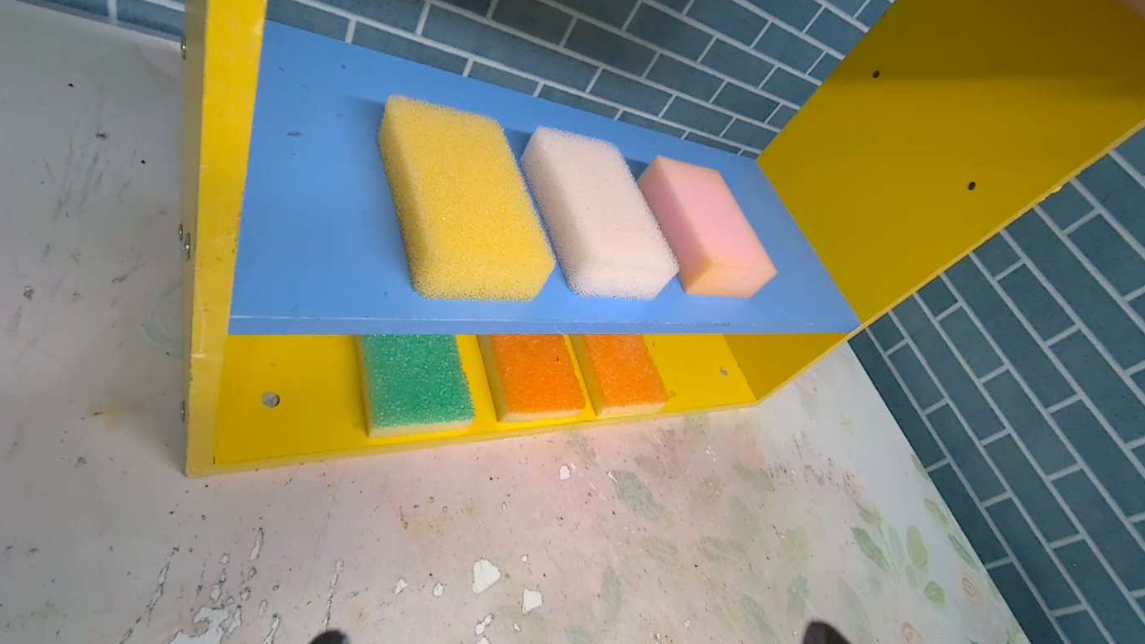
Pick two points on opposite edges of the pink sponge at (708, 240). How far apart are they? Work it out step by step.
Real span ≈ 11.3 cm
Edge pixels: (660, 157), (741, 297)
Span in pixels = √((741 − 660)² + (297 − 157)²) = 162 px
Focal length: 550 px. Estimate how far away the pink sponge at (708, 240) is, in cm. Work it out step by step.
Distance = focal length × real span / span in pixels = 550 × 11.3 / 162 = 38.4 cm
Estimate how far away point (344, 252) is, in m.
0.263
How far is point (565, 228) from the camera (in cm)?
32.5
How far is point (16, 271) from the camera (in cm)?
32.4
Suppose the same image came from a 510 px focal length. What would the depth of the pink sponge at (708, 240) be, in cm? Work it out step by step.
Distance = focal length × real span / span in pixels = 510 × 11.3 / 162 = 35.6 cm
